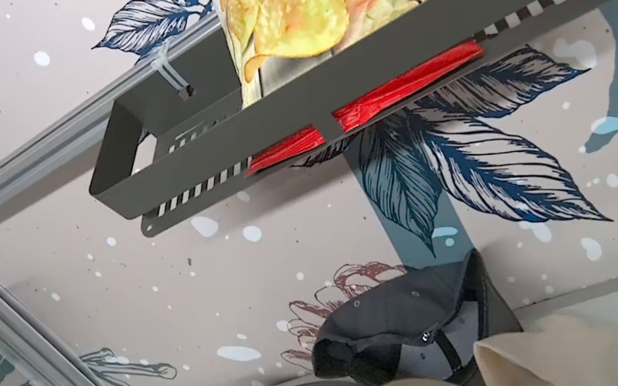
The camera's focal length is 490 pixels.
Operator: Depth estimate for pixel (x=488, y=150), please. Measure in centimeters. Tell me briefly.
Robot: The camera is separated from pixel (x=488, y=150) by 52.8 centimeters.
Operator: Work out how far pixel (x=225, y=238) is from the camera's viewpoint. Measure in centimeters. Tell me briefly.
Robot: Pixel (x=225, y=238) sits 62.8 centimeters from the camera.
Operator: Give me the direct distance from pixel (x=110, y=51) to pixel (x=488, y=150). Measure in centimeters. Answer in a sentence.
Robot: The actual distance between pixel (x=110, y=51) and pixel (x=488, y=150) is close to 41.4 centimeters.
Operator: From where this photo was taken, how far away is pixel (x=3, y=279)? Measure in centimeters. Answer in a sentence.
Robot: The estimated depth of pixel (x=3, y=279) from the camera is 69.6 centimeters.
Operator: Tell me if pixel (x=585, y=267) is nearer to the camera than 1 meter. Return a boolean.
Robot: True
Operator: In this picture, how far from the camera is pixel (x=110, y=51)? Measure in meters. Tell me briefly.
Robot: Pixel (x=110, y=51) lies at roughly 0.519 meters from the camera.
